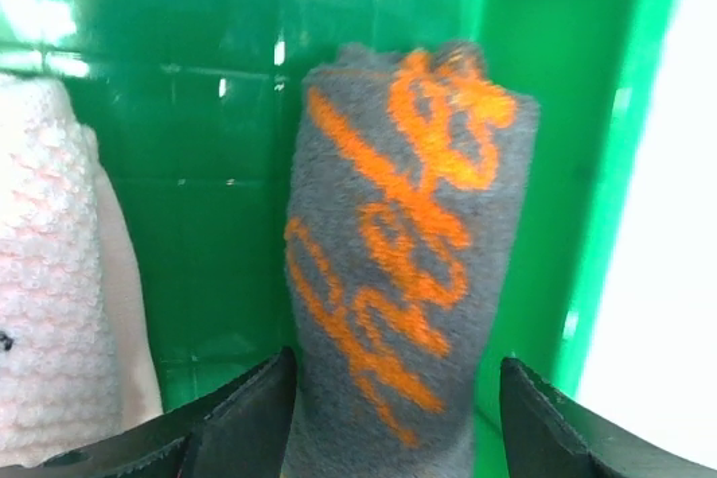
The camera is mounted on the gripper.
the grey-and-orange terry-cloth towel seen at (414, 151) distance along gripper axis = 0.008 m
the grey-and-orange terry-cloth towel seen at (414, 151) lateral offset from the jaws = Right by 0.005 m
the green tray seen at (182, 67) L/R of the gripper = Left
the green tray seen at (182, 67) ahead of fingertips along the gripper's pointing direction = 0.043 m
